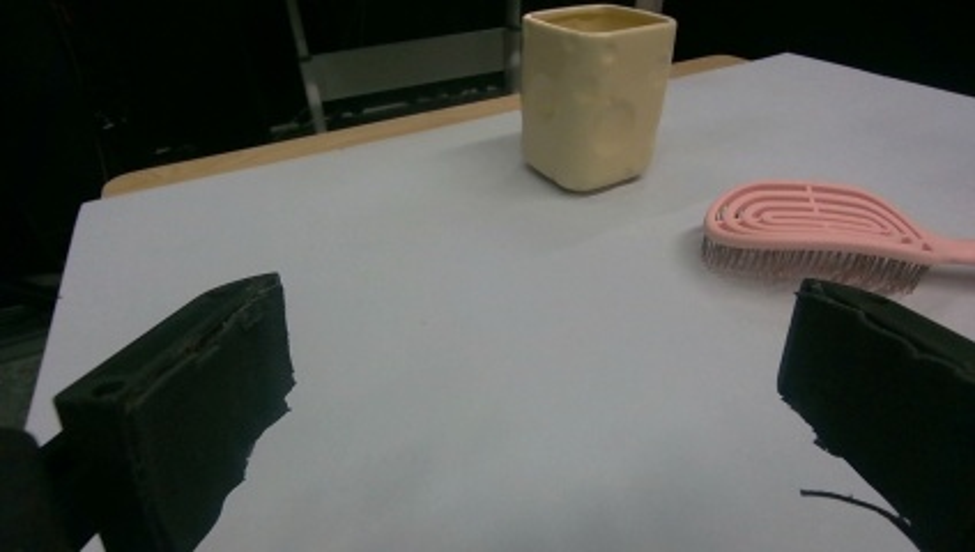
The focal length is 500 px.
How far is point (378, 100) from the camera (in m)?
1.860
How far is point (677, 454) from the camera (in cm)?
20.0
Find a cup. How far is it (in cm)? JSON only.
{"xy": [596, 49], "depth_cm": 30.1}
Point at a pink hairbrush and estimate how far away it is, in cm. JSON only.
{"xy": [789, 231], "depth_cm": 26.9}
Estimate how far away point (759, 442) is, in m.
0.203
